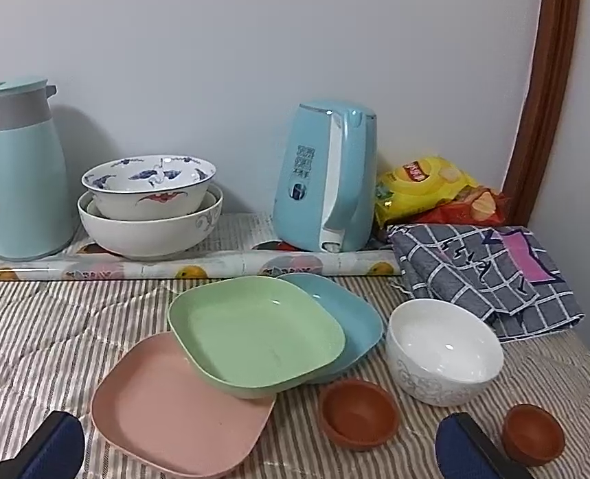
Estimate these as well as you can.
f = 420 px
<question>Please determine how far apart the pink plate located at (176, 419) and the green plate located at (258, 344) are.</question>
<answer>102mm</answer>
<question>Is the white bowl located at (445, 351) in excess of 700mm from the lens? (Y/N)</question>
<answer>N</answer>
<question>Compute the depth of the blue kettle located at (327, 186) in camera coordinates.</question>
<answer>533mm</answer>
<question>how much behind the pink plate located at (176, 419) is the green plate located at (258, 344)</question>
<answer>57mm</answer>
<question>In this picture, how far from the camera is the folded checked cloth located at (481, 275)?</question>
<answer>526mm</answer>
<question>Which lies at a shorter distance from the camera: point (139, 166) or point (2, 248)?</question>
<answer>Point (2, 248)</answer>
